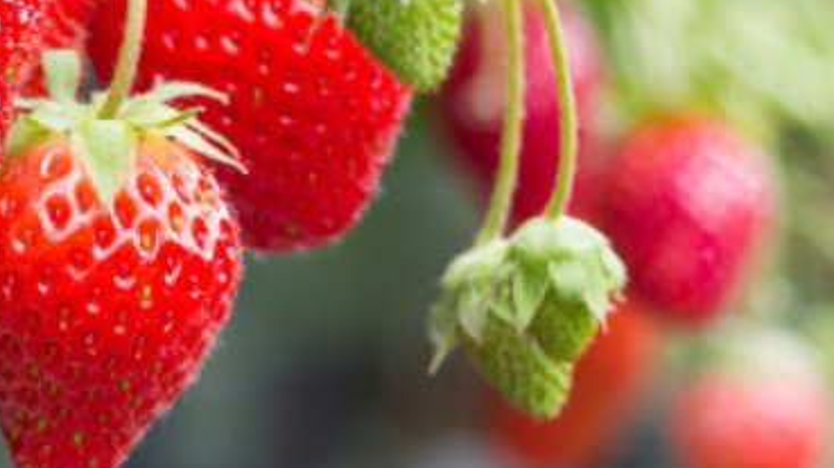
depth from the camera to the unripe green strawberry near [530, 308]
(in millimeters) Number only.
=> 376
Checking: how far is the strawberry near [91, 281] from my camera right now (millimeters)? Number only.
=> 378
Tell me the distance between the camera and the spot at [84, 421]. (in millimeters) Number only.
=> 383
